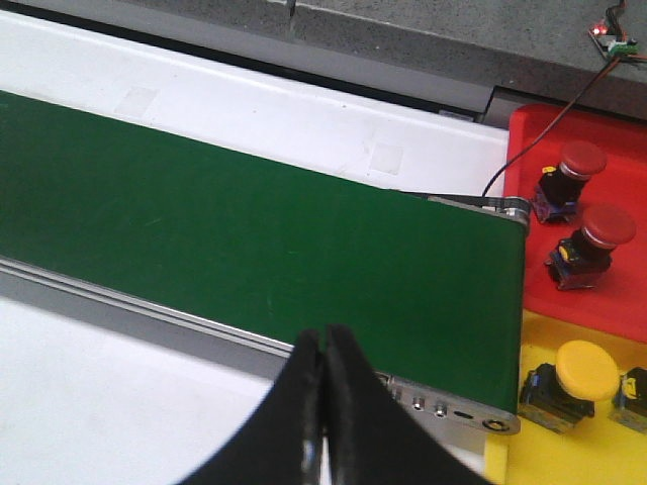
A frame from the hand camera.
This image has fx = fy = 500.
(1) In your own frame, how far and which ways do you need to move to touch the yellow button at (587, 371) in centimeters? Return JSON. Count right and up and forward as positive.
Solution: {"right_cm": 16.0, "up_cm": -11.8, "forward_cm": 16.2}
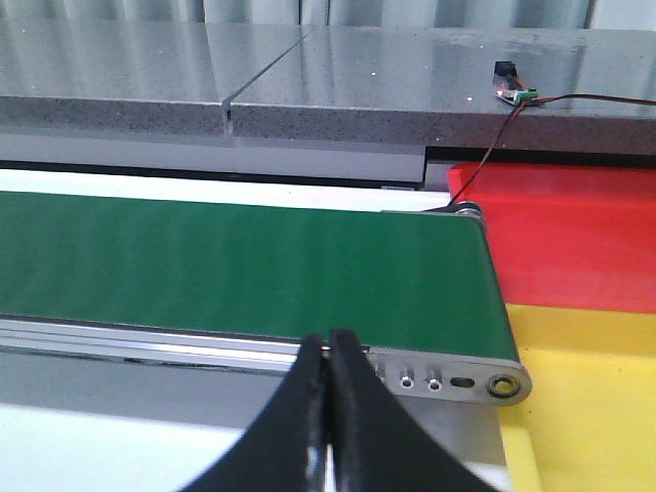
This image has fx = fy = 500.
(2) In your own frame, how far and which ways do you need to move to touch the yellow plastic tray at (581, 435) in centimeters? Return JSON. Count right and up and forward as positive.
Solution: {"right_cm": 14.3, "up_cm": -14.0, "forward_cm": 13.6}
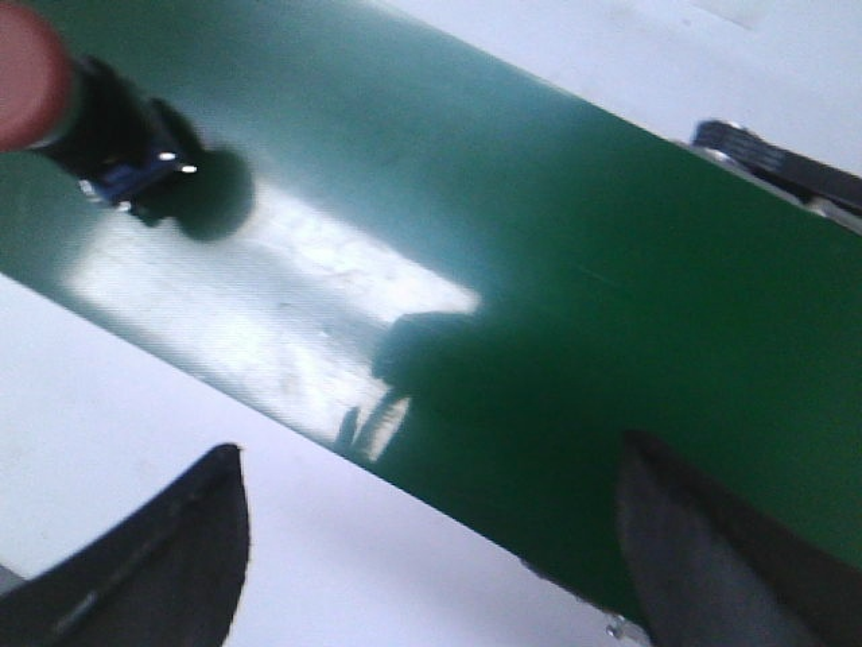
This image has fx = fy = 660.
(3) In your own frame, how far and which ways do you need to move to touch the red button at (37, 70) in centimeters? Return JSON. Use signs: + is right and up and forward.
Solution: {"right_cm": -8.9, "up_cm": 6.8, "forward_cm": 5.7}
